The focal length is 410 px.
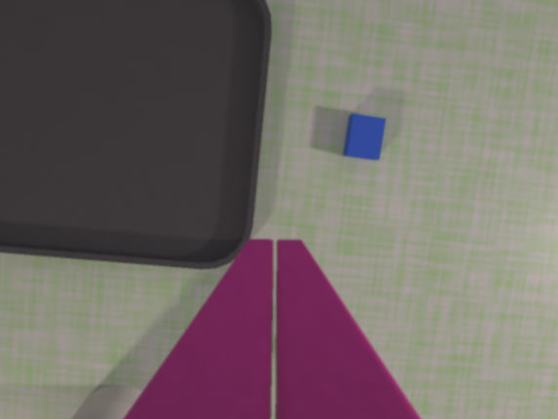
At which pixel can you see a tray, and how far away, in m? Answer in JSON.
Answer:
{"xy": [112, 116], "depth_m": 0.290}

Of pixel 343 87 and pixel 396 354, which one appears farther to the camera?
pixel 396 354

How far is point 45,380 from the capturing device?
12.25 inches

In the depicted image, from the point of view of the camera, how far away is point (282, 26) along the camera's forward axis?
0.967 ft

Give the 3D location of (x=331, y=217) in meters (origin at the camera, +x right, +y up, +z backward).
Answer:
(0.040, -0.006, -0.313)

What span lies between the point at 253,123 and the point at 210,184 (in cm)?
5.4

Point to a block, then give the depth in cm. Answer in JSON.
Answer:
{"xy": [364, 137], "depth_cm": 29.4}

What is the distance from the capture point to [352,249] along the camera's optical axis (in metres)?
0.317

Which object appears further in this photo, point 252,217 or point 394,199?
point 394,199

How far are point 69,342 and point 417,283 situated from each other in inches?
10.75

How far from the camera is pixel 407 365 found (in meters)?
0.331

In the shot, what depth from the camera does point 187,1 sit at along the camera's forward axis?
285mm

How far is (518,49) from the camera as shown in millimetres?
309

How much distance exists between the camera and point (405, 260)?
0.321m

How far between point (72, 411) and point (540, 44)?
1.494ft

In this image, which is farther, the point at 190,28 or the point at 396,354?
the point at 396,354

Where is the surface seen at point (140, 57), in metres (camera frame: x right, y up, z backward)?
(-0.098, 0.108, -0.287)

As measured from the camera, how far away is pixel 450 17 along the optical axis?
0.992 ft

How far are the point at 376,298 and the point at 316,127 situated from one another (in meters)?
0.141
